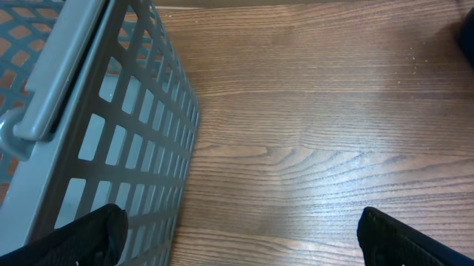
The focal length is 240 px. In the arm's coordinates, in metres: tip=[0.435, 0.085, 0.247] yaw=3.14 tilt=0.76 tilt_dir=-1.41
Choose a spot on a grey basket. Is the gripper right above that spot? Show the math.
Grey basket: pixel (109, 137)
Going straight down, the gripper lands at: (263, 209)
Error right in the image ≈ -0.080 m
Error up in the image ≈ 0.044 m
Image right, in the arm's axes = (cos(yaw), sin(yaw)) = (cos(3.14), sin(3.14)) = (-1.000, 0.002)
Image up, in the arm's axes = (-sin(yaw), cos(yaw)) = (-0.002, -1.000)
Move = error right * image right + error up * image up = -0.080 * (-1.000, 0.002) + 0.044 * (-0.002, -1.000) = (0.080, -0.044) m
Target = tip + move = (0.435, 0.085) + (0.080, -0.044) = (0.515, 0.041) m
Distance to move = sqrt(0.080^2 + (-0.044)^2) = 0.091 m
Lined up (within 0.02 m)? 0.091 >= 0.02, so no
